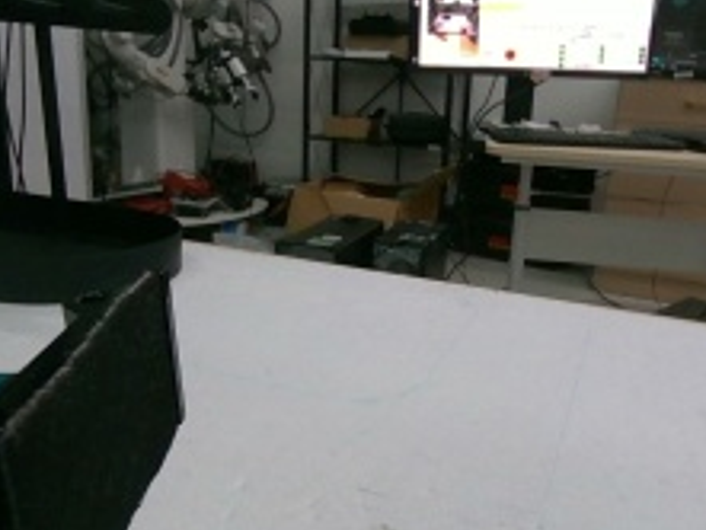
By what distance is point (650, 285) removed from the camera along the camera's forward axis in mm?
2569

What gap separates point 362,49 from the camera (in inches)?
127.21

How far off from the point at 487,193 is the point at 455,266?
13.54 inches

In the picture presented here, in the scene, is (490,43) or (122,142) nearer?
(490,43)

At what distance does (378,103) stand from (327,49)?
1.180ft

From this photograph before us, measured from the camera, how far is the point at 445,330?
41.5cm

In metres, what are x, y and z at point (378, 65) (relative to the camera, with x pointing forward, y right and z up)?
(3.397, 0.128, 0.972)

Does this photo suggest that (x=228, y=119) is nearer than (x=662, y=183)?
No

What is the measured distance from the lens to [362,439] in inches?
11.52

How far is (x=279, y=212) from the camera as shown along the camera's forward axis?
11.203 feet

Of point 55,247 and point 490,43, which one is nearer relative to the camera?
point 55,247

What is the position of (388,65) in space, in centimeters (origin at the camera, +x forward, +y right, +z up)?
(335.0, 17.2, 95.9)

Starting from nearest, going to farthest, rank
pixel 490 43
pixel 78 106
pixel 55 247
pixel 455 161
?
pixel 55 247 < pixel 490 43 < pixel 78 106 < pixel 455 161

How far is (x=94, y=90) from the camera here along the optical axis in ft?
10.496

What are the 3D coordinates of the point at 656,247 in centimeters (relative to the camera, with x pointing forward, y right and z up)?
(187.0, 83.6, 4.9)

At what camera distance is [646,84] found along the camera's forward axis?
7.651 ft

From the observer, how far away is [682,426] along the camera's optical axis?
308 millimetres

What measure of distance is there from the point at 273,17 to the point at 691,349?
3384mm

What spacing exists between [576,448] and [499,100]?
10.052ft

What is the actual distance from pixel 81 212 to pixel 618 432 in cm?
46.6

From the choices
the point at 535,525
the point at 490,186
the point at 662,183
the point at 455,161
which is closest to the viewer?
the point at 535,525

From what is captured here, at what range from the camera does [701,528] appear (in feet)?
0.773

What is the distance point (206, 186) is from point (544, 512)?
3019mm
